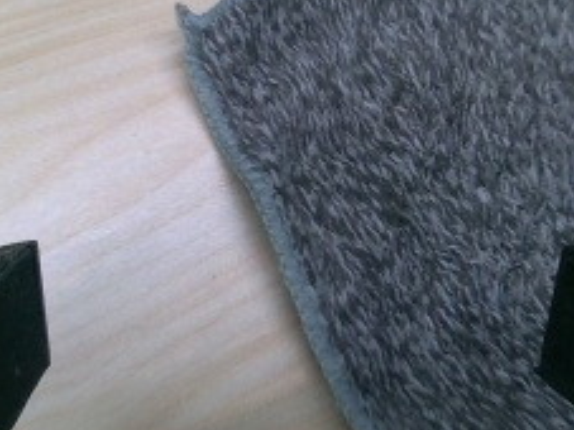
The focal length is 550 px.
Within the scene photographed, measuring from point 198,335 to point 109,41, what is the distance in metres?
0.093

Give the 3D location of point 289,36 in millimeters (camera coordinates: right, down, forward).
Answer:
(0, -53, 168)

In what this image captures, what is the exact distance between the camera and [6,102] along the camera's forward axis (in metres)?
0.151

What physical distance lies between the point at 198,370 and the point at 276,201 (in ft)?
0.154

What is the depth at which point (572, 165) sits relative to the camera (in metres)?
0.165

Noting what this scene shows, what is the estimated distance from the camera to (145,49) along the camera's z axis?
6.45 inches

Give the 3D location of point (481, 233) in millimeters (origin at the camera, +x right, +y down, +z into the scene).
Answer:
(52, 5, 153)

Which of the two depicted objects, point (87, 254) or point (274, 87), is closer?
point (87, 254)

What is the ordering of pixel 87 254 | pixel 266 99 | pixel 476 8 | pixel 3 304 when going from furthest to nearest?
pixel 476 8 → pixel 266 99 → pixel 87 254 → pixel 3 304

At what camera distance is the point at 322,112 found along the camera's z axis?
0.161m

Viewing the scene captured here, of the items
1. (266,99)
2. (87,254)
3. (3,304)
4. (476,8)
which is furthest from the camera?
(476,8)

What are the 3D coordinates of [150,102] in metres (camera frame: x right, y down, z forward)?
(-0.039, -0.032, 0.157)

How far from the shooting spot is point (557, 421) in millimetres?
130

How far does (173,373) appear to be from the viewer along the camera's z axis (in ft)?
0.417

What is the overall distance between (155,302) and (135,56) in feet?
0.248

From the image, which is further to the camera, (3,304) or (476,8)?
(476,8)

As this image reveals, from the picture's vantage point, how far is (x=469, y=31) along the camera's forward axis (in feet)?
0.595

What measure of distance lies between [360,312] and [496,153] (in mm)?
66

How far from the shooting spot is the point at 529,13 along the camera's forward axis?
18.8cm

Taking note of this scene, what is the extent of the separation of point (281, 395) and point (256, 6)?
0.108 meters

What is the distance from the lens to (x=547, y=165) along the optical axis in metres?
0.165

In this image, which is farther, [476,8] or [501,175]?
[476,8]
